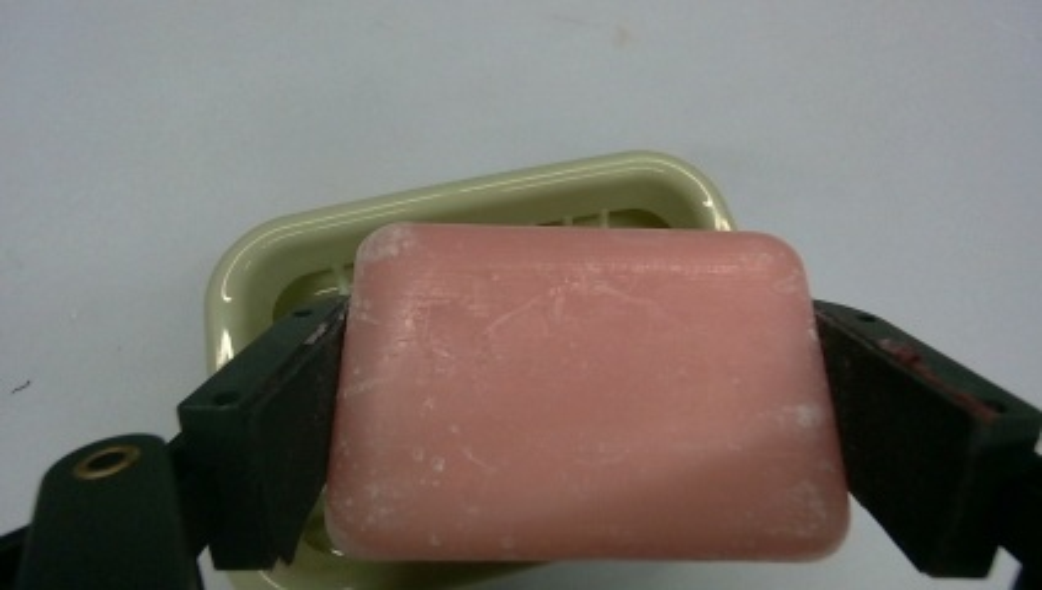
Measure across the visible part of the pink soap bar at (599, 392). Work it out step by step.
True span ~ 7.1 cm
Edges: (340, 392), (826, 392)
Span in pixels = 826 - 340 = 486 px
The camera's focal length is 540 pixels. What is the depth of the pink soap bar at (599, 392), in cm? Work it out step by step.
Depth = focal length * true span / span in pixels = 540 * 7.1 / 486 = 7.9 cm
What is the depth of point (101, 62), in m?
0.174
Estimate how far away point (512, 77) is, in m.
0.183
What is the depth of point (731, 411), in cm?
7.5
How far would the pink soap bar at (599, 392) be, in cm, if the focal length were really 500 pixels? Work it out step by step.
Depth = focal length * true span / span in pixels = 500 * 7.1 / 486 = 7.3 cm
